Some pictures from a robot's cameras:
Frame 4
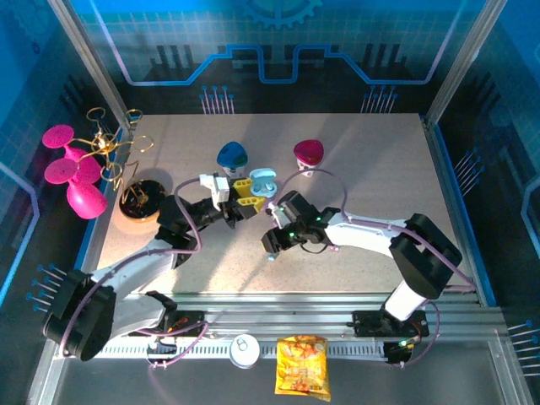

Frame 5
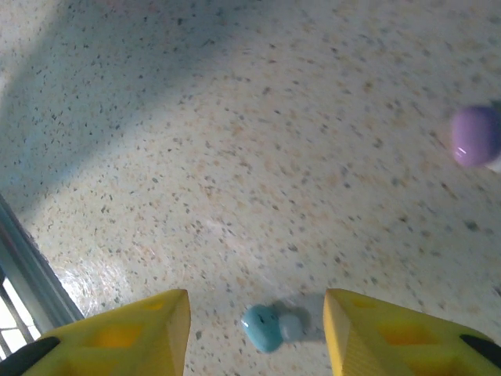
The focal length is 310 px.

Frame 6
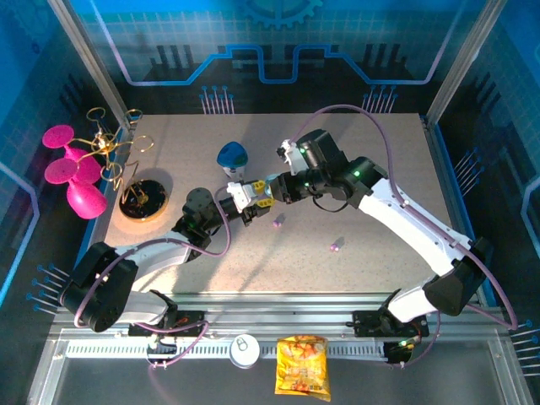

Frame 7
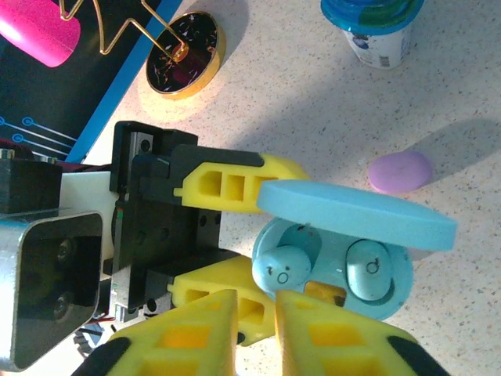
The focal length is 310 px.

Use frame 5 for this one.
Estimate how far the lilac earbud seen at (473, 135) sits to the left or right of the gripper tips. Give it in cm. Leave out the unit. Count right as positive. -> 7.3
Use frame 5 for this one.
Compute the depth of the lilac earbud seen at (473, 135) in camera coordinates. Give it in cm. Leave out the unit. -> 10.2
